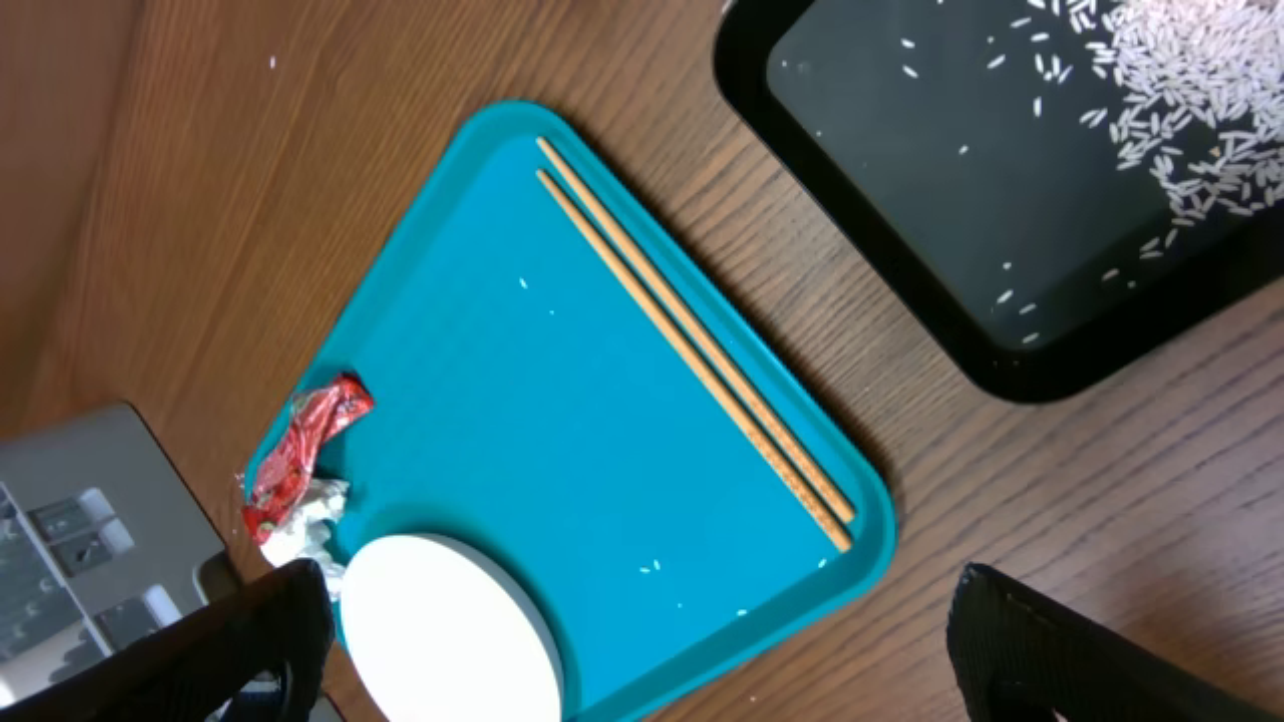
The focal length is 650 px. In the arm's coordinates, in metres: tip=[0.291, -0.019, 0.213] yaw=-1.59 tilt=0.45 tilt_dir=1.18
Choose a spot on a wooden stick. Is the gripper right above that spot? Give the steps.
Wooden stick: pixel (638, 261)
Where the gripper would land: (845, 314)
Offset right in the picture ~ -0.099 m
Offset up in the picture ~ 0.018 m
Picture right, in the arm's axes = (cos(yaw), sin(yaw)) = (cos(-1.59), sin(-1.59)) = (-0.019, -1.000)
Picture up, in the arm's axes = (-sin(yaw), cos(yaw)) = (1.000, -0.019)
Move = offset right * picture right + offset up * picture up = -0.099 * (-0.019, -1.000) + 0.018 * (1.000, -0.019) = (0.020, 0.099) m
Target = tip + move = (0.291, -0.019) + (0.020, 0.099) = (0.311, 0.080) m
Distance to move = sqrt(0.020**2 + 0.099**2) = 0.101 m
Lined up (within 0.02 m)? 0.101 >= 0.02, so no
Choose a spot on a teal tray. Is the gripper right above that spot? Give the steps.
Teal tray: pixel (546, 448)
Where the gripper would land: (845, 314)
Offset right in the picture ~ -0.160 m
Offset up in the picture ~ -0.094 m
Picture right, in the arm's axes = (cos(yaw), sin(yaw)) = (cos(-1.59), sin(-1.59)) = (-0.019, -1.000)
Picture up, in the arm's axes = (-sin(yaw), cos(yaw)) = (1.000, -0.019)
Move = offset right * picture right + offset up * picture up = -0.160 * (-0.019, -1.000) + (-0.094) * (1.000, -0.019) = (-0.091, 0.162) m
Target = tip + move = (0.291, -0.019) + (-0.091, 0.162) = (0.200, 0.143) m
Distance to move = sqrt((-0.091)**2 + 0.162**2) = 0.186 m
Lined up (within 0.02 m)? 0.186 >= 0.02, so no
